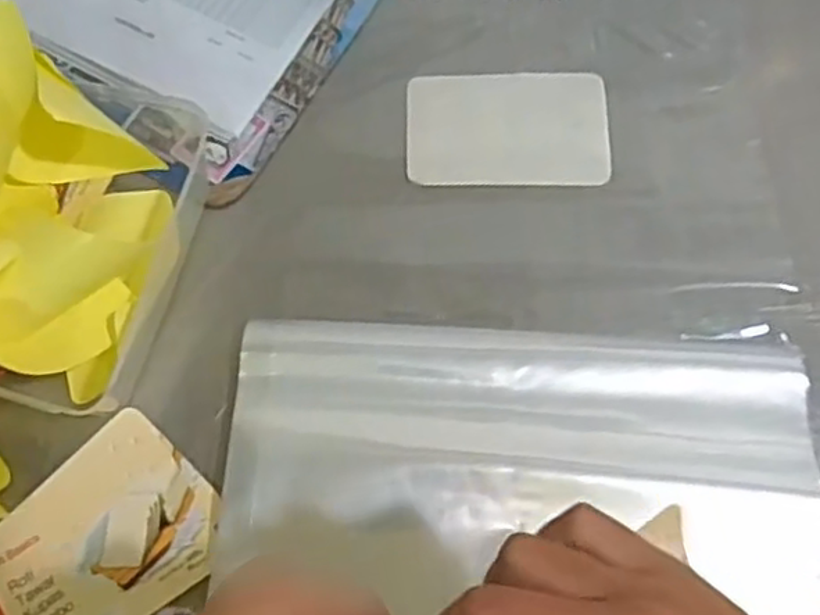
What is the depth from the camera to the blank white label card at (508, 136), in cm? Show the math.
Opposite edges: (405, 129), (609, 129)
Physical size across the view ≈ 13.4 cm
Size in the image = 609 - 405 = 204 px
Focal length ≈ 860 px
Distance = focal length * physical size / size in the image = 860 * 13.4 / 204 = 56.5 cm
